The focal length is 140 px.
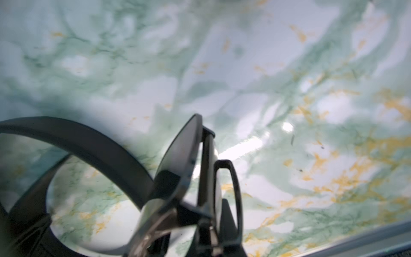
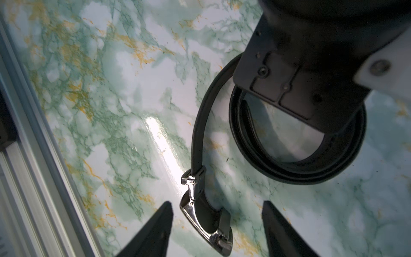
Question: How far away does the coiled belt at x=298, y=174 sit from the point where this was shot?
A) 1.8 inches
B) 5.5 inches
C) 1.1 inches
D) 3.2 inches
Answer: B)

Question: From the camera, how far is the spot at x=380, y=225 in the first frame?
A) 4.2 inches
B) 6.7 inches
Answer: B)

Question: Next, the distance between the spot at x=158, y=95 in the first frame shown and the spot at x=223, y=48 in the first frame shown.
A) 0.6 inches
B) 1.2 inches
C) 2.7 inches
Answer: C)

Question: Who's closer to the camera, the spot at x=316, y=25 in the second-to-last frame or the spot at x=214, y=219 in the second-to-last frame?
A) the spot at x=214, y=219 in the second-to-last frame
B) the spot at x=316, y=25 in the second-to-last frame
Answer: A)

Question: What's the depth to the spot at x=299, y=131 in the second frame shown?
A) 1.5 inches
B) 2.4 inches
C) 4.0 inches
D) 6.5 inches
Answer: D)

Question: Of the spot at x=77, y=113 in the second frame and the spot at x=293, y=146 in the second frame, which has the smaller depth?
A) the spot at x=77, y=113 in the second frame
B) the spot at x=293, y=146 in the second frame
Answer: B)

